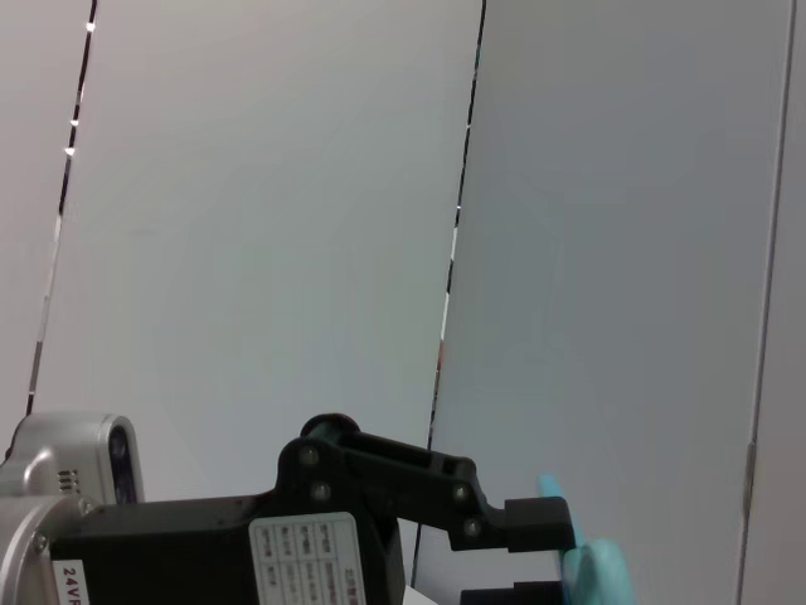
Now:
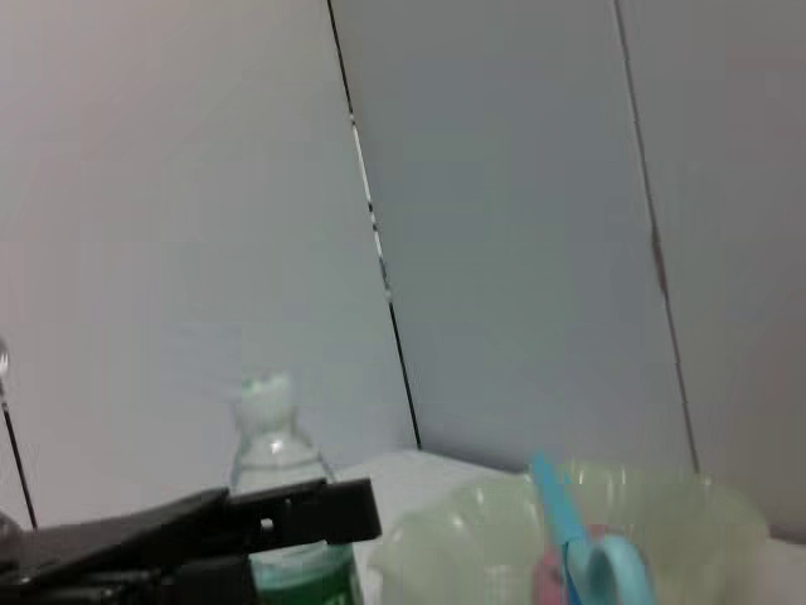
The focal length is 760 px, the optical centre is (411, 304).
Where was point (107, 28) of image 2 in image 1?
[265, 85]
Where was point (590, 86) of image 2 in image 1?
[721, 285]
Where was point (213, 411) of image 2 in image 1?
[225, 476]
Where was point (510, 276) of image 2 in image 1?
[574, 441]
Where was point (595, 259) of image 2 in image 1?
[676, 455]
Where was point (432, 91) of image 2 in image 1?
[547, 238]
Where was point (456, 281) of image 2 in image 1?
[511, 427]
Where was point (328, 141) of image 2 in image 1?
[424, 251]
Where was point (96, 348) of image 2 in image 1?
[139, 375]
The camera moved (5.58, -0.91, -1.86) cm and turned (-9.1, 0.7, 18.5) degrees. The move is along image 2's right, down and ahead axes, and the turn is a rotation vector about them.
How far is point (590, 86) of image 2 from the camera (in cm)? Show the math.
Same point in image 1: (721, 285)
Lens distortion: small
Without the rotation = (721, 285) rotated by (9.1, -0.7, -18.5) degrees = (676, 66)
Shift in x = 676 − 590 = 86 px
Pixels from centre = 676 − 411 = 265 px
Depth = (focal length × move right − pixels from centre × move ahead) / shift = (760 × 5.58 − 265 × (-1.86)) / 86 = (4240.8 − (-492.9)) / 86 = 4733.7 / 86 = 55.0 cm
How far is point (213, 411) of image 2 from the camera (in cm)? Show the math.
Same point in image 1: (225, 476)
Lens distortion: small
Without the rotation = (225, 476) rotated by (9.1, -0.7, -18.5) degrees = (264, 405)
Shift in x = 264 − 213 = 51 px
Pixels from centre = 264 − 411 = -147 px
Depth = (focal length × move right − pixels from centre × move ahead) / shift = (760 × 5.58 − (-147) × (-1.86)) / 51 = (4240.8 − 273.42) / 51 = 3967.38 / 51 = 77.8 cm
